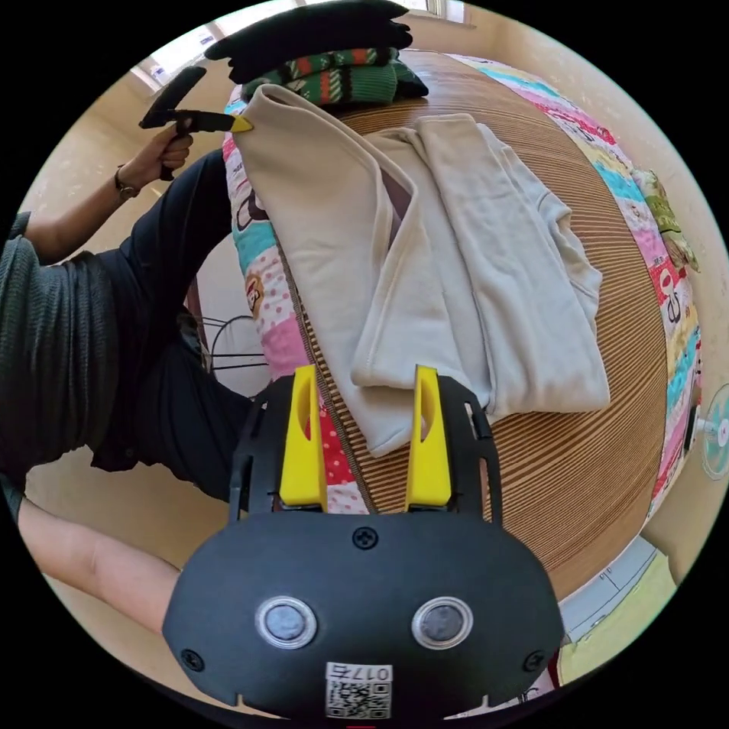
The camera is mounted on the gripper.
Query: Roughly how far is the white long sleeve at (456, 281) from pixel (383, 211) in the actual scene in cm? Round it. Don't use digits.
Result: Twelve centimetres.
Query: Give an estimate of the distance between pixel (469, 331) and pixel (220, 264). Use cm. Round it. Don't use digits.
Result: One hundred twenty-two centimetres.
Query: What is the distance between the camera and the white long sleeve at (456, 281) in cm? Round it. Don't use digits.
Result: Twenty-four centimetres.
